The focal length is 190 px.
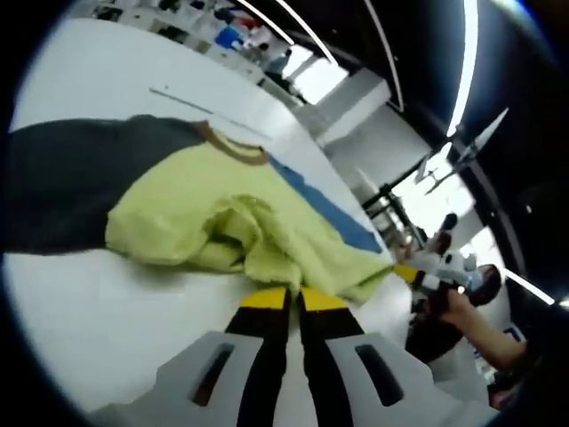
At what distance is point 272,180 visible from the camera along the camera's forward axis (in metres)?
0.290

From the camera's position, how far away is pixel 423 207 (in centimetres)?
348.8

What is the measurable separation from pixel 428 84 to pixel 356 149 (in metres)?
2.500

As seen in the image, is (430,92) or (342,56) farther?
(342,56)

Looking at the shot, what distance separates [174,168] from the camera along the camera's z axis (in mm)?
153

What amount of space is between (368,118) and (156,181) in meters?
5.155

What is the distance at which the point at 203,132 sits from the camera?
21.8 centimetres

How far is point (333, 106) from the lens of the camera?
368.6cm

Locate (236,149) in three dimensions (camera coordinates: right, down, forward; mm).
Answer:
(-82, -88, 264)

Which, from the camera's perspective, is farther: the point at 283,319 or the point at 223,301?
the point at 223,301

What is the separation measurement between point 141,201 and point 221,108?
307 mm

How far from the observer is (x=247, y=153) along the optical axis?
11.04 inches

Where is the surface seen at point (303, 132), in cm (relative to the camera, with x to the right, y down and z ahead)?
(5.3, -34.8, 81.7)

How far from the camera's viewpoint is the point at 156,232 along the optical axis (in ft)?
0.305

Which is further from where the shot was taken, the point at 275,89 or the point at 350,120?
the point at 350,120

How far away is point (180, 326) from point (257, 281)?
0.253ft

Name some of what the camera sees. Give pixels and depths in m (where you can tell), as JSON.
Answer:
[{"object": "dark grey sleeve", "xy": [62, 182]}, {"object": "white table", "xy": [80, 311]}, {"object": "brown collar", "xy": [236, 149], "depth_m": 0.262}, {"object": "long-sleeved garment", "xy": [178, 209], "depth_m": 0.131}]

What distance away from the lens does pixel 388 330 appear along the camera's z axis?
27.0cm
